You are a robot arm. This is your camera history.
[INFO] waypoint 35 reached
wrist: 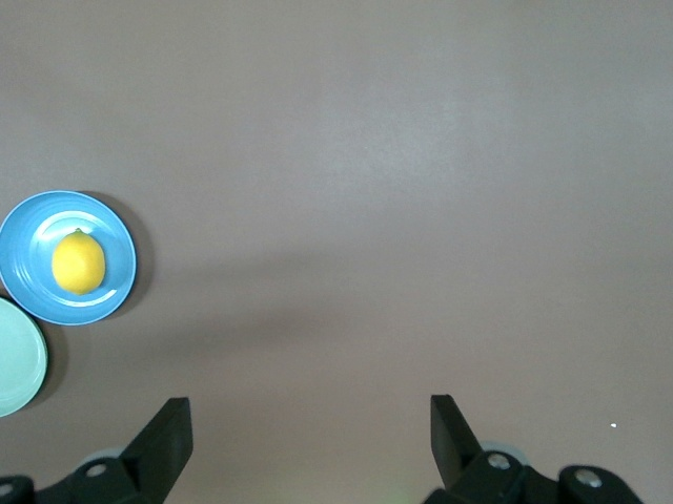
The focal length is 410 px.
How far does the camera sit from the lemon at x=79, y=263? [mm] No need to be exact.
543 mm

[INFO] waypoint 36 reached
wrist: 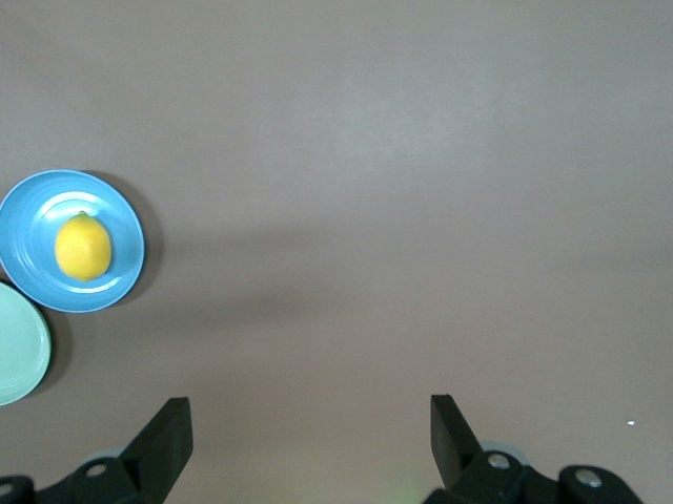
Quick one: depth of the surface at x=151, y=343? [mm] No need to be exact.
603 mm

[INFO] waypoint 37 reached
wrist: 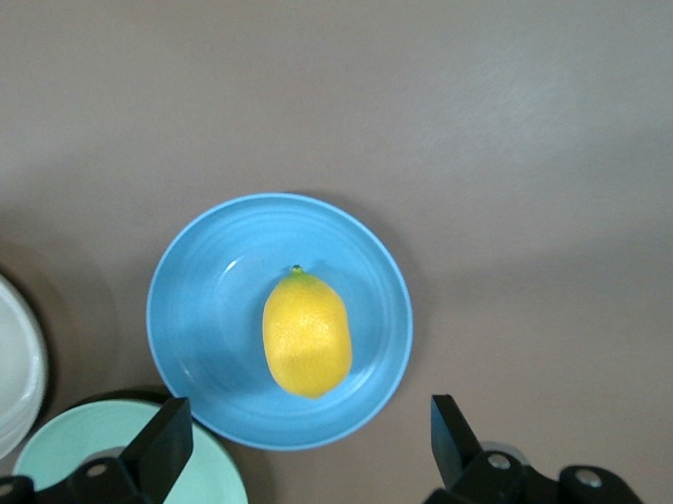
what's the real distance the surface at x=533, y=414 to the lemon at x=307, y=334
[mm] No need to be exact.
204 mm

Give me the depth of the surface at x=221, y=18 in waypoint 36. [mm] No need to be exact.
520 mm

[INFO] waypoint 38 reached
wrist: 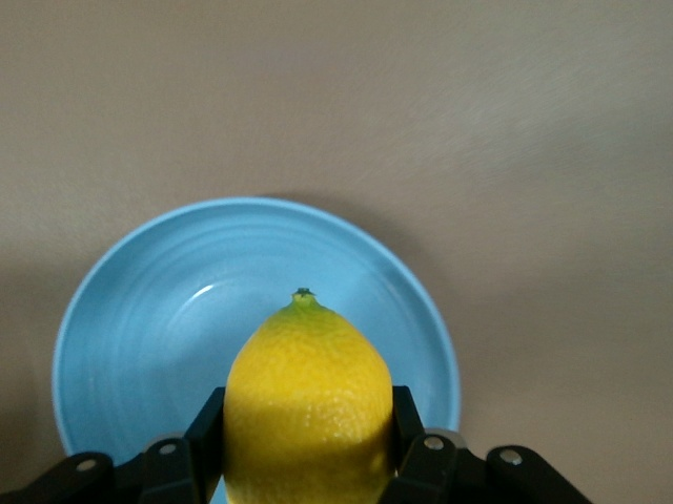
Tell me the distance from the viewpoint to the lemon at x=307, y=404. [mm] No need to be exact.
120 mm

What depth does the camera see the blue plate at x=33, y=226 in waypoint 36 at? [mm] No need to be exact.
552 mm

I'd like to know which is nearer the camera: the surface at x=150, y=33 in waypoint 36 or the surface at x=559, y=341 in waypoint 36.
the surface at x=150, y=33 in waypoint 36

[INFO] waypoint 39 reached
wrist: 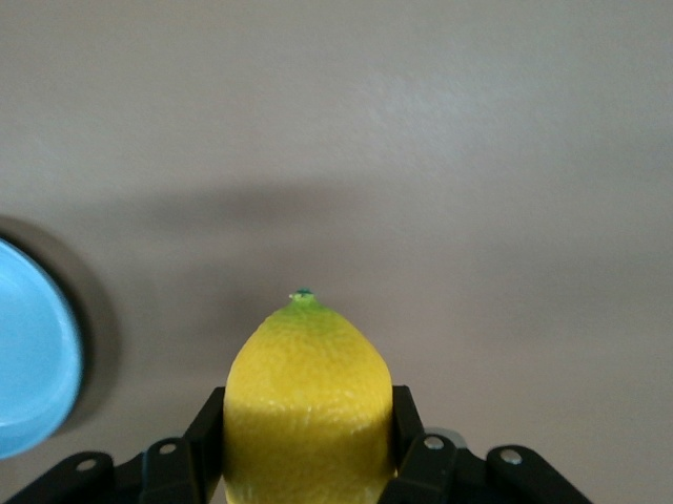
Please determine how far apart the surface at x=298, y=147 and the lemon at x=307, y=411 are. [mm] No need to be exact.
213 mm

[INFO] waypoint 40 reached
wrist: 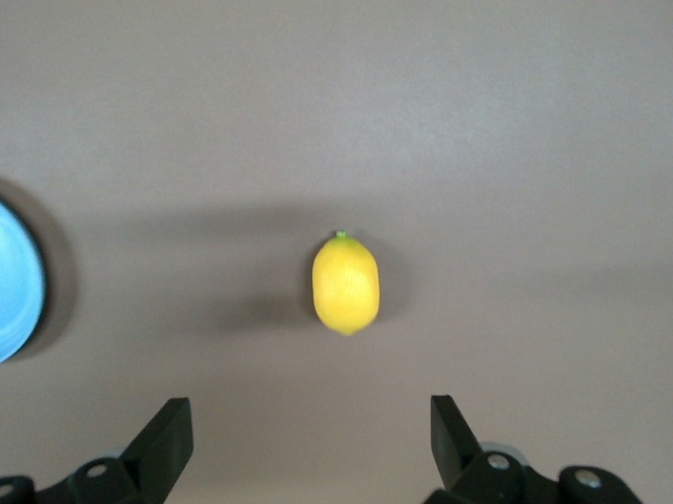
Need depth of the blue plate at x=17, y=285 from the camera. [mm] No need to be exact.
393 mm

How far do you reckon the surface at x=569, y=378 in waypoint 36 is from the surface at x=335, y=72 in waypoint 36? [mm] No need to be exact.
575 mm

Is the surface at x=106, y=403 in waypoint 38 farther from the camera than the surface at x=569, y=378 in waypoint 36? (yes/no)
no

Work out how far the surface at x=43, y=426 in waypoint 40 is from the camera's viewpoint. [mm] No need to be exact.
438 mm

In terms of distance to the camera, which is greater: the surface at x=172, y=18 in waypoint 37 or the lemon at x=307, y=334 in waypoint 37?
the surface at x=172, y=18 in waypoint 37

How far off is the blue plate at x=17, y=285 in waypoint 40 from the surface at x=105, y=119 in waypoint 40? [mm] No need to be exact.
185 mm

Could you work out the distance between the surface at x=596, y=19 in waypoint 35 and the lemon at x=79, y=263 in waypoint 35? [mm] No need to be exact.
793 mm

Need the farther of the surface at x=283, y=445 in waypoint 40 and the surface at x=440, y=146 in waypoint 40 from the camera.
the surface at x=283, y=445 in waypoint 40

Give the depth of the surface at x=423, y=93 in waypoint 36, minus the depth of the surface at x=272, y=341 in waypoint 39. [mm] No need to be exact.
413 mm

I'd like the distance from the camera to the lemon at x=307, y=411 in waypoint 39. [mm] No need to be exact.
113 mm

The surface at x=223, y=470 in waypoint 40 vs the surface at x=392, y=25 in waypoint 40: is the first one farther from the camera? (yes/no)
yes

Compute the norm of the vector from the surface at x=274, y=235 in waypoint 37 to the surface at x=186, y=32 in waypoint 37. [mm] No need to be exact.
161 mm

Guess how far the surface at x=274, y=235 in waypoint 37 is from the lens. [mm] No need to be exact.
302 mm

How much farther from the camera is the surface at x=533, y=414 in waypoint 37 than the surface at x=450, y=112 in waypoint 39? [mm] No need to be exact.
42 mm

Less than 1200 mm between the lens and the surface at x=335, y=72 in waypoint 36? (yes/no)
yes

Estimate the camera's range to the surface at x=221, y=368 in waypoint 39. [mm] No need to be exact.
328 mm

